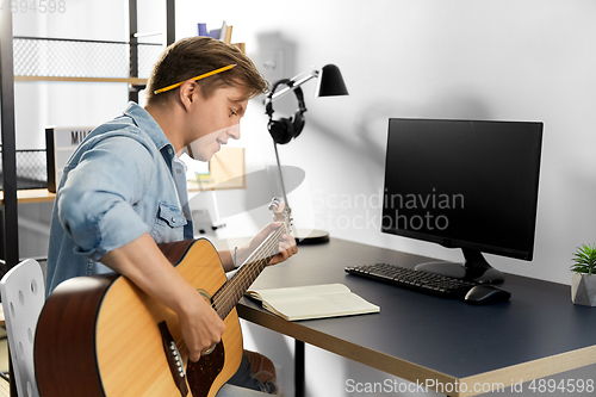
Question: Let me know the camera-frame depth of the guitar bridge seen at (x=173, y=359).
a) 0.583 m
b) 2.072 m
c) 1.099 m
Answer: b)

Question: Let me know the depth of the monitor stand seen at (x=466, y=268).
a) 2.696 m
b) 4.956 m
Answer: a)

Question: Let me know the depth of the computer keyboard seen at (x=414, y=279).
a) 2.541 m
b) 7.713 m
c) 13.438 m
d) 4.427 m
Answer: a)

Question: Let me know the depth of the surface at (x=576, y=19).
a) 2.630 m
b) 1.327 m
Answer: a)

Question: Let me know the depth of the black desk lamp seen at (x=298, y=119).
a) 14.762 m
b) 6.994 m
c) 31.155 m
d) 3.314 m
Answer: d)

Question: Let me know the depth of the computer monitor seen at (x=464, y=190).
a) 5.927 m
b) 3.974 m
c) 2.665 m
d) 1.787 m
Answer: c)

